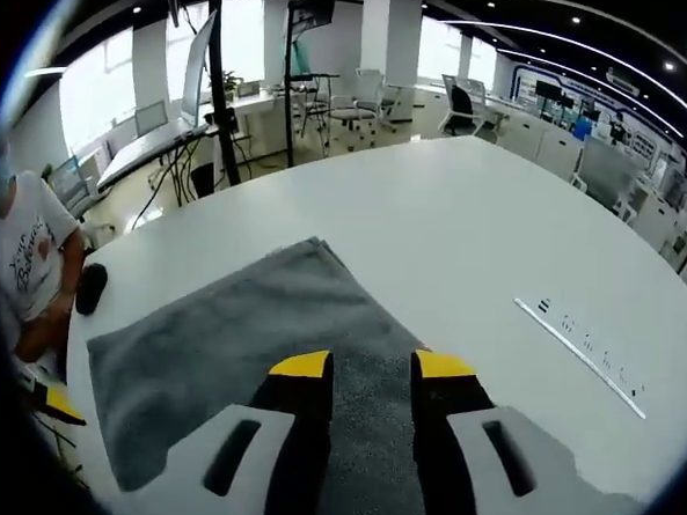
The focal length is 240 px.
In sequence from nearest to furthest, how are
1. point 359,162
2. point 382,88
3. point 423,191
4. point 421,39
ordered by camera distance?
point 423,191 → point 359,162 → point 382,88 → point 421,39

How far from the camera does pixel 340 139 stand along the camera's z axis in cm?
283.7

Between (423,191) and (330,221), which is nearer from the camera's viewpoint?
(330,221)

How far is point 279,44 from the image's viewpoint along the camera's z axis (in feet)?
9.31

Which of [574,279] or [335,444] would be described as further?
[574,279]

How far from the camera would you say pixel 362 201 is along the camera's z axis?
0.37m

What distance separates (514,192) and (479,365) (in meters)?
0.40

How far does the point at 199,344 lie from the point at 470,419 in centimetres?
23.1

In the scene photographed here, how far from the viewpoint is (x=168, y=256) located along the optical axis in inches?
11.30

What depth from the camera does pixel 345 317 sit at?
222 mm

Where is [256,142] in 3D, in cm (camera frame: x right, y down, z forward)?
(-105.9, -133.5, 253.9)

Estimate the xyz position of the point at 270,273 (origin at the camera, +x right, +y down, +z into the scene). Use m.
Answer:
(-0.081, 0.018, 0.263)

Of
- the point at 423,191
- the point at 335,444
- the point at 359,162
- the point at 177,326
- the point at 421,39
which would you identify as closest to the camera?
the point at 335,444

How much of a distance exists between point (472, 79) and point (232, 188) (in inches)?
105.28

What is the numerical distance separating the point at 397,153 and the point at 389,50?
3.80 metres

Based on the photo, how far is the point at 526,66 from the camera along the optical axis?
3.34 m

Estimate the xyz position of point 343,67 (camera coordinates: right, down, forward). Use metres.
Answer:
(-0.086, -3.357, 3.376)

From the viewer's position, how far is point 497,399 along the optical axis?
0.493 feet

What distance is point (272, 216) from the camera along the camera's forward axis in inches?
13.60

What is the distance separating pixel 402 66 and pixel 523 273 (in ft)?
14.13

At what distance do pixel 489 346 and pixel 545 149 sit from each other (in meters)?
2.41

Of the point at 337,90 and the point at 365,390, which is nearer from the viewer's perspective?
the point at 365,390

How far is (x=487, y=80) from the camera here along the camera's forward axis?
4101 mm
